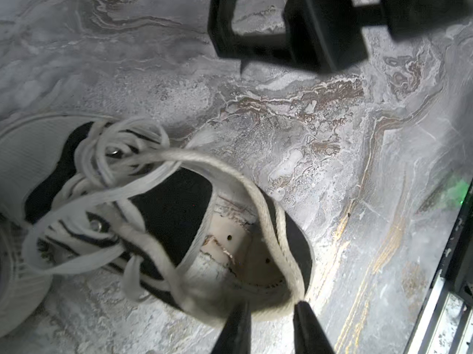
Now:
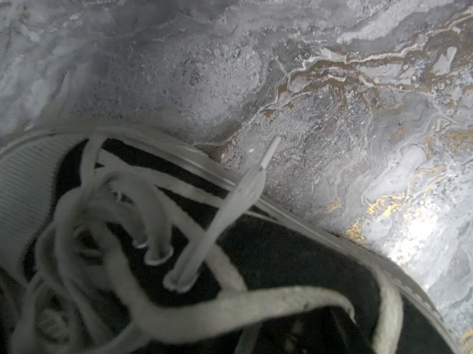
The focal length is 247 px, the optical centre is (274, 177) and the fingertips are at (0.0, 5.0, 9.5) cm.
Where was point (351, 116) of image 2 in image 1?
[262, 130]
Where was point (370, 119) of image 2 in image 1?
[273, 133]
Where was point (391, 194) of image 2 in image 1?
[284, 176]
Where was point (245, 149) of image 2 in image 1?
[196, 144]
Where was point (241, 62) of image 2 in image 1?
[197, 91]
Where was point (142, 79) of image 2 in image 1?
[124, 92]
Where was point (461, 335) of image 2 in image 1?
[322, 257]
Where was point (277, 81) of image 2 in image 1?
[219, 105]
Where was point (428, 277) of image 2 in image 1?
[304, 224]
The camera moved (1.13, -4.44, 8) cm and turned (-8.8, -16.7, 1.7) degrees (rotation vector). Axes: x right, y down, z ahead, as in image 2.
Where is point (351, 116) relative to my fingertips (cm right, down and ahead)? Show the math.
In image 1: (262, 130)
Lens distortion: small
Without the rotation = (262, 130) rotated by (8.8, 16.7, -1.7) degrees = (334, 86)
Shift in y = 86 - 116 = -30 px
Pixels from centre = 86 - 177 = -91 px
Depth = (focal length * move down - pixels from centre * move ahead) / shift = (247 * (-4.44) - (-91) * 8) / (-30) = (-1096.68 - (-728)) / (-30) = -368.68 / (-30) = 12.3 cm
Right of the camera ≈ 3.9 cm
Down from the camera ≈ -2.9 cm
Offset = (right, down, depth) - fingertips = (3.9, -2.9, 12.3) - (0.0, 5.0, 9.5) = (3.9, -7.9, 2.8) cm
Between the fingers? no
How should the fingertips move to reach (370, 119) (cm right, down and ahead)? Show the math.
In image 1: (273, 133)
Lens distortion: small
Without the rotation = (273, 133) rotated by (8.8, 16.7, -1.7) degrees = (347, 88)
Shift in y = 88 - 119 = -31 px
Pixels from centre = 88 - 177 = -89 px
Depth = (focal length * move down - pixels from centre * move ahead) / shift = (247 * (-4.44) - (-89) * 8) / (-31) = (-1096.68 - (-712)) / (-31) = -384.68 / (-31) = 12.4 cm
Right of the camera ≈ 4.9 cm
Down from the camera ≈ -2.7 cm
Offset = (right, down, depth) - fingertips = (4.9, -2.7, 12.4) - (0.0, 5.0, 9.5) = (4.9, -7.7, 2.9) cm
Between the fingers? no
